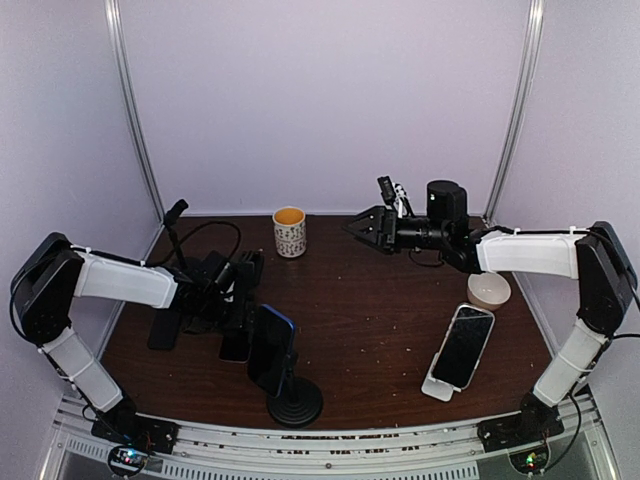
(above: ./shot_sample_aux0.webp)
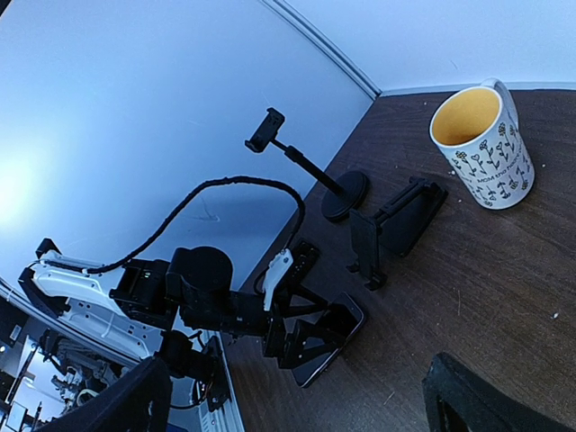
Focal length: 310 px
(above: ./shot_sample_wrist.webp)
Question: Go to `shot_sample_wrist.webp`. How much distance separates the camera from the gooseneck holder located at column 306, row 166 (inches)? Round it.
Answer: roughly 21 inches

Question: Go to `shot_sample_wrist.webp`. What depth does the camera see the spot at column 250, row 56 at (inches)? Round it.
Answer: roughly 26 inches

